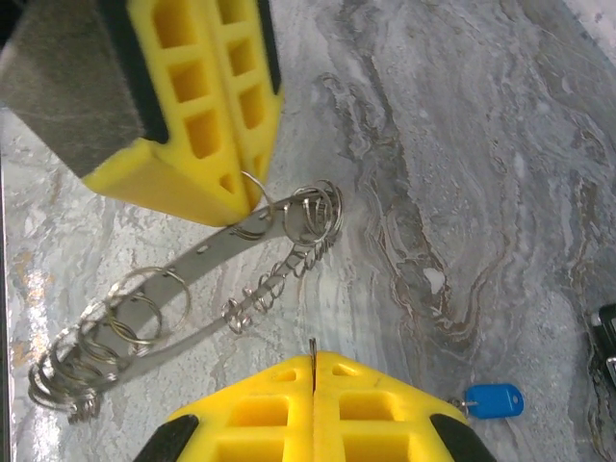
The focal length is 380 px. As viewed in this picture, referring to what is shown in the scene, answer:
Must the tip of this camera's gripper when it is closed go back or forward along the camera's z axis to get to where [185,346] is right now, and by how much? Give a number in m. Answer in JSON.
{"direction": "forward", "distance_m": 0.145}

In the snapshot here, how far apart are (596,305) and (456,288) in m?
0.14

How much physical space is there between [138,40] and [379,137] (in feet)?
1.01

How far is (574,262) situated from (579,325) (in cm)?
6.2

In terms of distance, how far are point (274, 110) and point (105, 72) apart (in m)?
0.05

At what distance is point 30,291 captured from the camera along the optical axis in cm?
23.0

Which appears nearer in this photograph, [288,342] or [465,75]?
[288,342]

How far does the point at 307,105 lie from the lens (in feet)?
1.15

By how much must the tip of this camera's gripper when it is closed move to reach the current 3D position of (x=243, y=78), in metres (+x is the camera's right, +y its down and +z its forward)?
(-0.018, -0.075, 0.003)

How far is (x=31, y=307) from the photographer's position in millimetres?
226

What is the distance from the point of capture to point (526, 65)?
47.0cm

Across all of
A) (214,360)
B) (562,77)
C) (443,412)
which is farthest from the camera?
(562,77)

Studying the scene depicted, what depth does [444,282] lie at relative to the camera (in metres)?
0.31

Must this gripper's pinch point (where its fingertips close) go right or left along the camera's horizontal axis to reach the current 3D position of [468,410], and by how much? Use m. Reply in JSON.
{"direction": "right", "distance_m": 0.111}

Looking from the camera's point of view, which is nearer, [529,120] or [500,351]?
[500,351]

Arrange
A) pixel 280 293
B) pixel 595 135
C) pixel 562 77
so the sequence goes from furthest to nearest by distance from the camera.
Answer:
pixel 562 77 → pixel 595 135 → pixel 280 293

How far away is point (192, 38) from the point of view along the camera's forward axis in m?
0.08

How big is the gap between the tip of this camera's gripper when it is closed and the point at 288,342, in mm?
168

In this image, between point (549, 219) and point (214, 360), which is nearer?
point (214, 360)

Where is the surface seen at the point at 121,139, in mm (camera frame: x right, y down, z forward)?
(-38, -19, 76)

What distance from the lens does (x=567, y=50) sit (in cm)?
51.0

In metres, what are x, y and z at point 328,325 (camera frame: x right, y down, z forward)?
(0.014, 0.067, 0.267)

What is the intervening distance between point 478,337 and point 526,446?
0.08m

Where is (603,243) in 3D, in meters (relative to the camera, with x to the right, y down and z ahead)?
(0.292, 0.012, 0.370)

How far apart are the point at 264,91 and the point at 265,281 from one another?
183 mm

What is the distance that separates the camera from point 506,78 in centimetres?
44.8

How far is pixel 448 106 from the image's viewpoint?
0.40m
